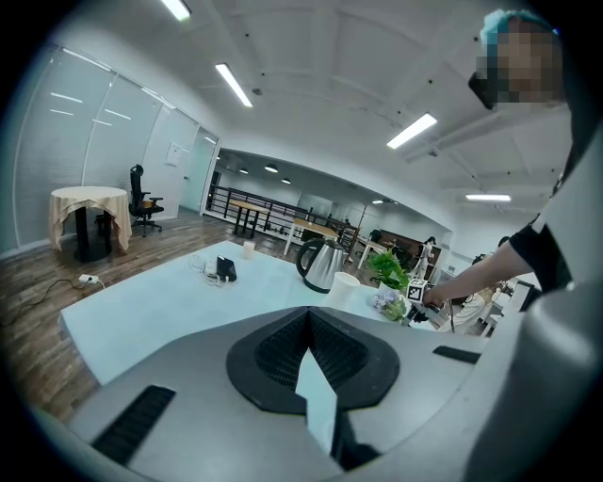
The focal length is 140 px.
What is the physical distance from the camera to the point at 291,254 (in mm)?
3148

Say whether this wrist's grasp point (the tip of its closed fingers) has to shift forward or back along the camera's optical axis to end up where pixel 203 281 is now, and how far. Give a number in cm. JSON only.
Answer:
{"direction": "forward", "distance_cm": 28.9}

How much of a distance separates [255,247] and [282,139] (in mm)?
2947

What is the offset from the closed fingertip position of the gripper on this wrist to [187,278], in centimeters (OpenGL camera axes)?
(-38.9, -7.2, -26.7)

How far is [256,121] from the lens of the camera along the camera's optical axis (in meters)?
3.22

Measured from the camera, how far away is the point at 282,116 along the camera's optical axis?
10.156ft

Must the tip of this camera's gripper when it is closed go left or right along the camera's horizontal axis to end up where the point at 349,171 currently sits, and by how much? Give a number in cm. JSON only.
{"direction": "right", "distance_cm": 118.2}

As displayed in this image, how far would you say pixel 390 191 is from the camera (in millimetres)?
3572

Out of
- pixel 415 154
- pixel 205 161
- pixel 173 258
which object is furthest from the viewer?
pixel 205 161

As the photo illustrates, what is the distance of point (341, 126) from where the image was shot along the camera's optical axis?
10.067 ft

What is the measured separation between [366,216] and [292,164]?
2984mm

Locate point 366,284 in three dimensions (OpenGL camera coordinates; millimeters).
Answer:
(1284, -934, -2734)

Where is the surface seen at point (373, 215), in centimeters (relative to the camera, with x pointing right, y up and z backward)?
(238.6, 85.4, -462.6)

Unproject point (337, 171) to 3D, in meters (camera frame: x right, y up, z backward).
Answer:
(0.884, 1.820, -3.552)

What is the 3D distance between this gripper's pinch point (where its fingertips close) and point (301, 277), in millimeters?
575

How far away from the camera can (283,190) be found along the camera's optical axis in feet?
15.29

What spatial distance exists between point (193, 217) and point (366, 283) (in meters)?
4.77

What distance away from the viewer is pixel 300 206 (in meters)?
4.73

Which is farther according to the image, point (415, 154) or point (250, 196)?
point (250, 196)

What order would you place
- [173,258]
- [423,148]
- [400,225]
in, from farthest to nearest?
[400,225]
[423,148]
[173,258]

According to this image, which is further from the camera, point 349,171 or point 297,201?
point 297,201

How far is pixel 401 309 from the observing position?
52.0 centimetres

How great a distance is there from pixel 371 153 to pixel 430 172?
2004 millimetres

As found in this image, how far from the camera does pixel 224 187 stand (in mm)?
4558

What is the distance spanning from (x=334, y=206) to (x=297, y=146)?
2.20m

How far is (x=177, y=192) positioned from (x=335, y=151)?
4237 millimetres
